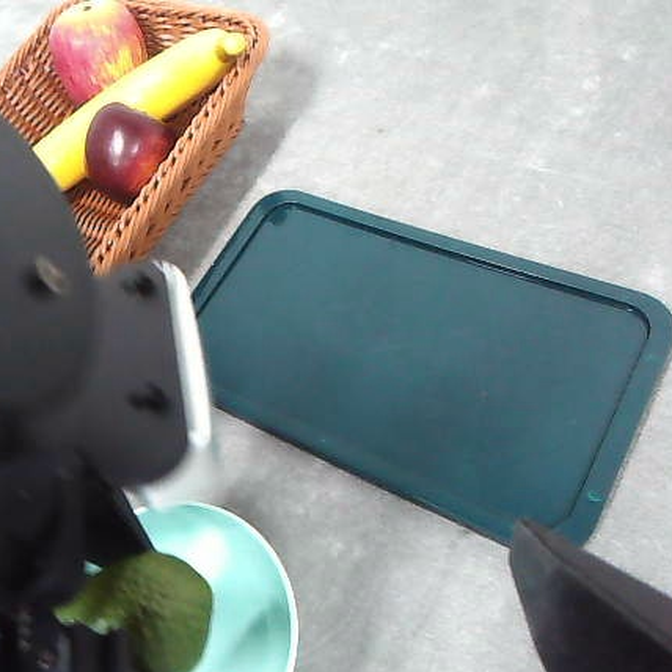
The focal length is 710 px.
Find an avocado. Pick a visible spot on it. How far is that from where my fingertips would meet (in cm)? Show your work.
Where the fingertips would meet: at (255, 544), depth ≈ 12.3 cm
Avocado: at (151, 609), depth ≈ 23.8 cm
Forward = object depth - fingertip depth = 23.8 - 12.3 = 11.5 cm
Right of the fingertips ≈ -3.4 cm
Down from the fingertips ≈ 4.9 cm
Distance = sqrt(forward^2 + right^2 + down^2) = sqrt(11.5^2 + (-3.4)^2 + 4.9^2) = 13.0 cm
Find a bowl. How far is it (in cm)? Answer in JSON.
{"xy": [261, 630], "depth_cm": 34.0}
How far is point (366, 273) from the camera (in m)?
0.449
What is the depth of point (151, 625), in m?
0.237
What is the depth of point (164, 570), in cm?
24.4
